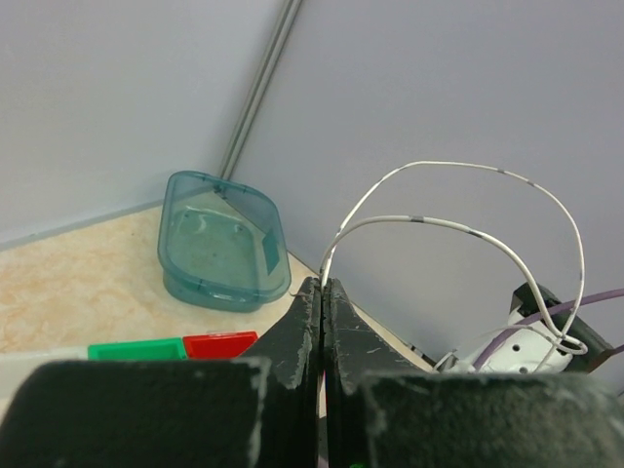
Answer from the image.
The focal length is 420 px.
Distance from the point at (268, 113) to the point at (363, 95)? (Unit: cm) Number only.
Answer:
25.1
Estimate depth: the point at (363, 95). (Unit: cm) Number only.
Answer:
90.2
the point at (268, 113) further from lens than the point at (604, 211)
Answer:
Yes.
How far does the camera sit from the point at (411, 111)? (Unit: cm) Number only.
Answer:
86.2
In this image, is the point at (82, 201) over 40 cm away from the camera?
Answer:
Yes.
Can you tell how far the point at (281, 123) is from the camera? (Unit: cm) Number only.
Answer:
102.2
